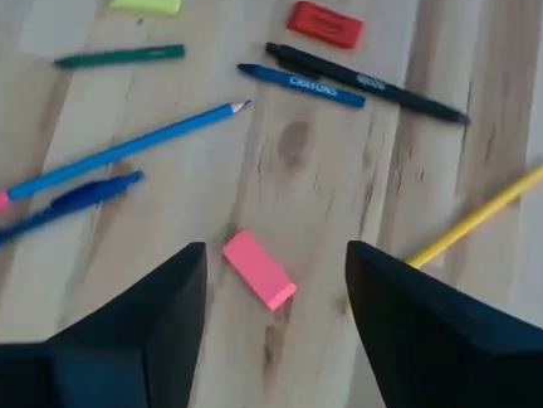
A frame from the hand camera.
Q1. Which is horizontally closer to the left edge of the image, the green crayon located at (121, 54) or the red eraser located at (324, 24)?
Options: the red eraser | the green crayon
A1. the green crayon

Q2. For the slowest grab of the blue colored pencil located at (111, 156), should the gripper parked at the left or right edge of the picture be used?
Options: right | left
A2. right

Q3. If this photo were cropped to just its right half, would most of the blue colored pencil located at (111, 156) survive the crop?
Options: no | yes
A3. no

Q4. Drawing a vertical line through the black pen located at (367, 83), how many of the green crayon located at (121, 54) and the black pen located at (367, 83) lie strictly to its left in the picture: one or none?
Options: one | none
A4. one

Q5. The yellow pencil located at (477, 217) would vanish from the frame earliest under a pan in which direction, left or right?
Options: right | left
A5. left

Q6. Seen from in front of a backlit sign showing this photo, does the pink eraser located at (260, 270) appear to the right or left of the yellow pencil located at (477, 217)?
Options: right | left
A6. left

